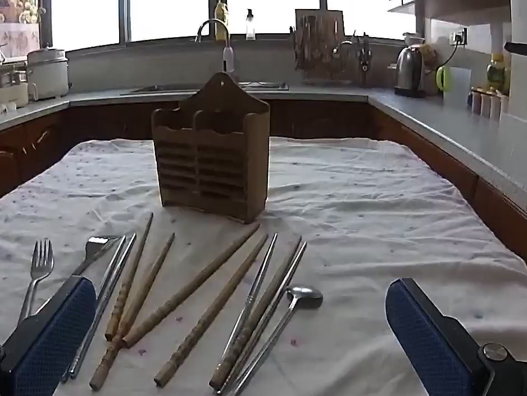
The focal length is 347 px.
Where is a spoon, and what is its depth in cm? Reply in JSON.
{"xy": [265, 348], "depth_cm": 24.3}
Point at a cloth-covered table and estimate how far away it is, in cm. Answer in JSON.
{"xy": [401, 218], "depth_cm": 43.2}
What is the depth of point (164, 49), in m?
2.047
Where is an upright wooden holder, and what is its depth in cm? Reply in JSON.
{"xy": [212, 158], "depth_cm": 44.2}
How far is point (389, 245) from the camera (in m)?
0.374
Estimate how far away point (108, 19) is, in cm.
214.0
